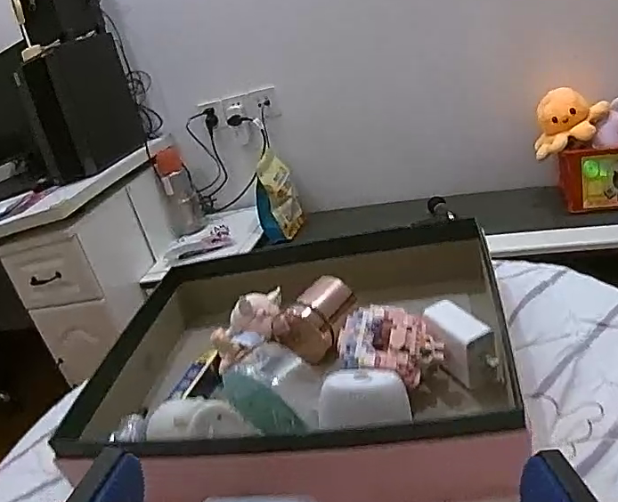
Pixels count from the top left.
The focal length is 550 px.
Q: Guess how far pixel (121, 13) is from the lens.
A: 1.51 m
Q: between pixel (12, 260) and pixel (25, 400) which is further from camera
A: pixel (25, 400)
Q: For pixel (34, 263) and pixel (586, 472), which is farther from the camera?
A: pixel (34, 263)
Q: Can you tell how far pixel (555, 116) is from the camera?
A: 1.18 m
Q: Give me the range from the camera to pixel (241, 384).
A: 0.32 m
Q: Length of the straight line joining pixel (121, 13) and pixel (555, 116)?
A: 1.26 m
